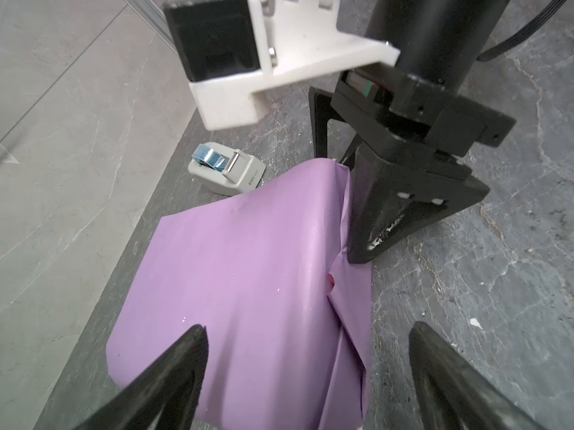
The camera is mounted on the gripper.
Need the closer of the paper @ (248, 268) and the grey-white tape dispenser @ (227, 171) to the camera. The paper.
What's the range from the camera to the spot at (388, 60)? ~0.095 m.
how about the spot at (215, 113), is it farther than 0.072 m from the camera Yes.
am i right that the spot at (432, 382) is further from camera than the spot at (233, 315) No.
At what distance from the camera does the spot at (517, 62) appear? ~0.177 m.
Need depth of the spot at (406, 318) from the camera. ~0.156 m.
